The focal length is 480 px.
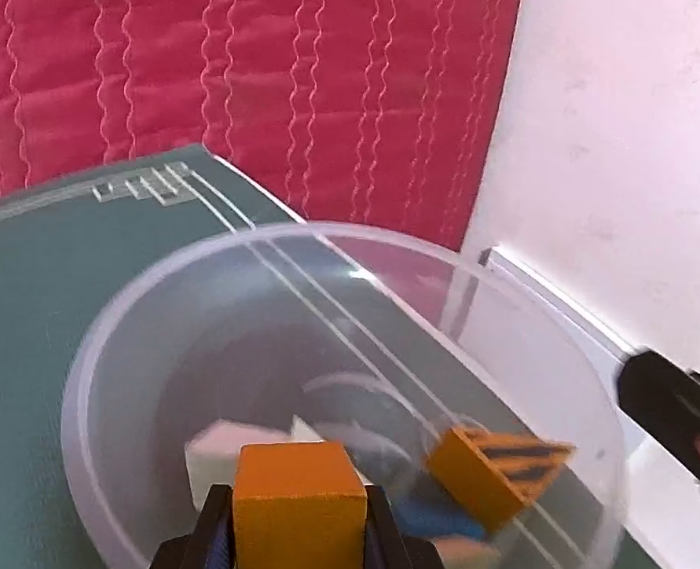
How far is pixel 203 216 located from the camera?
1.059ft

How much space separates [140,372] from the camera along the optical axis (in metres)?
0.182

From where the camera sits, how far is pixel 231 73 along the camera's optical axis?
1.417ft

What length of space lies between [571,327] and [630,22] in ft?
1.619

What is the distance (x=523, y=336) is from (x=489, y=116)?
22.74 inches

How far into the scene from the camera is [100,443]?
138 mm

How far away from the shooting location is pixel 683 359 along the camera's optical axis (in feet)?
2.002

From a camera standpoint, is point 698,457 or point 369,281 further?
point 369,281

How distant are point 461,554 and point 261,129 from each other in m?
0.451

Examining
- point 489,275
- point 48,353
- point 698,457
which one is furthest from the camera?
point 489,275

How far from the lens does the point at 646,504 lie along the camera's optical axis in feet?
2.230

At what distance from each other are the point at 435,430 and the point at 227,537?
13.0cm

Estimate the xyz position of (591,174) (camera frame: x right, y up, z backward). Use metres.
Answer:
(0.367, 0.181, -0.666)

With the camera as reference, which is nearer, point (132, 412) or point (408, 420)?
point (132, 412)

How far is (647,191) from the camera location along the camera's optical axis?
60.1 centimetres

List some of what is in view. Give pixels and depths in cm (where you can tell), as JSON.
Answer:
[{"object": "clear plastic bowl", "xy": [110, 512]}, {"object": "orange block", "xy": [300, 556], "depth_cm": 9.4}]

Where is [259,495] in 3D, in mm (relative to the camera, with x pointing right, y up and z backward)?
(-19, -45, -95)

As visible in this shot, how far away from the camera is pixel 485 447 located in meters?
0.163
